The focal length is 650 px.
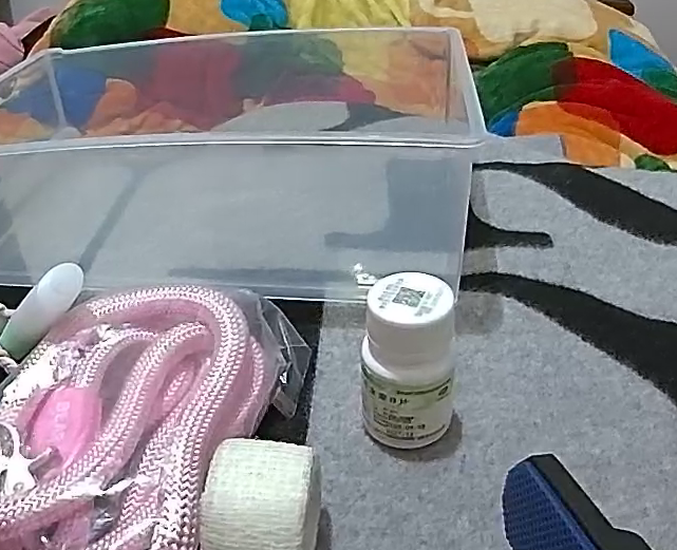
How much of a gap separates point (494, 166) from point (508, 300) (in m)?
0.122

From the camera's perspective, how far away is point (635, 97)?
2.068ft

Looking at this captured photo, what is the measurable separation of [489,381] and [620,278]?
89 mm

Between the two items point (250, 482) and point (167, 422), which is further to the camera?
point (167, 422)

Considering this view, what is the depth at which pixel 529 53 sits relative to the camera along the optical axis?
2.429ft

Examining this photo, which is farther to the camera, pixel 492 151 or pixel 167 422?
pixel 492 151

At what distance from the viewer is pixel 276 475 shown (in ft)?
0.478

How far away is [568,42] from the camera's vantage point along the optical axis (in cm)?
74.5

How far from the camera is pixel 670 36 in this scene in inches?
64.58

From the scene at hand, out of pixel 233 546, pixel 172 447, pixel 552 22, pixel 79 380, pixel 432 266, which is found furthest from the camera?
pixel 552 22

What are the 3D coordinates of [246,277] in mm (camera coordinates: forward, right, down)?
(256, -36, 1)

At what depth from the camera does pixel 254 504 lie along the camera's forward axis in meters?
0.141

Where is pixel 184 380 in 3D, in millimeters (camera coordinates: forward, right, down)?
(195, -47, 33)

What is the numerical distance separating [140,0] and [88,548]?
0.758 m

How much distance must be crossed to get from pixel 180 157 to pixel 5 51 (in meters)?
0.922

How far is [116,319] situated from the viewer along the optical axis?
0.700ft

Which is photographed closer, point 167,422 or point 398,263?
point 167,422

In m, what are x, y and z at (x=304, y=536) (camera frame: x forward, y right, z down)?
(0.141, -0.006, 0.060)

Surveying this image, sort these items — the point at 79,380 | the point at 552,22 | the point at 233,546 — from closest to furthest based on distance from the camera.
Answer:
the point at 233,546 < the point at 79,380 < the point at 552,22

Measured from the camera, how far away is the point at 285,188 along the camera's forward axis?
0.229 meters

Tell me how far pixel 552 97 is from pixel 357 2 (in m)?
0.332

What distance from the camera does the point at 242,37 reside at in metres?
0.348

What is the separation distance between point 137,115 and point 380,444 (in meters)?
0.272
